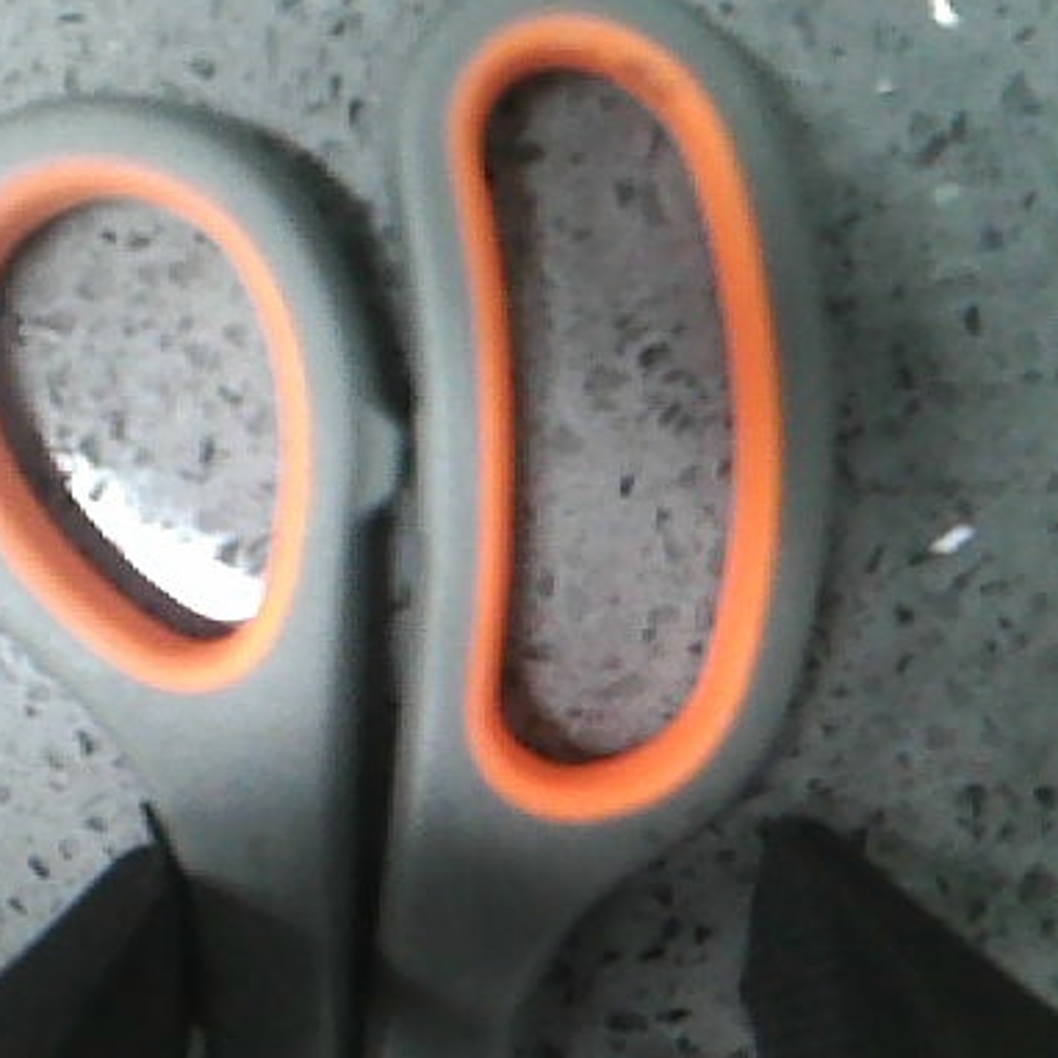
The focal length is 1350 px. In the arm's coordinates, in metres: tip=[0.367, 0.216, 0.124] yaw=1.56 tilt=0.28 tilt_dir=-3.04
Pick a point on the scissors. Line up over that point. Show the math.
Scissors: pixel (364, 1026)
Going straight down, the gripper lands at: (489, 935)
Gap right in the picture ≈ -0.011 m
Gap up in the picture ≈ -0.008 m
Picture right, in the arm's axes = (cos(yaw), sin(yaw)) = (cos(1.56), sin(1.56)) = (0.011, 1.000)
Picture up, in the arm's axes = (-sin(yaw), cos(yaw)) = (-1.000, 0.011)
Move = gap right × picture right + gap up × picture up = -0.011 × (0.011, 1.000) + (-0.008) × (-1.000, 0.011) = (0.008, -0.011) m
Goal = tip + move = (0.367, 0.216) + (0.008, -0.011) = (0.375, 0.205) m
Distance to move = √(0.008² + (-0.011)²) = 0.014 m
Lined up to begin with (within 0.02 m)? 0.014 < 0.02, so yes
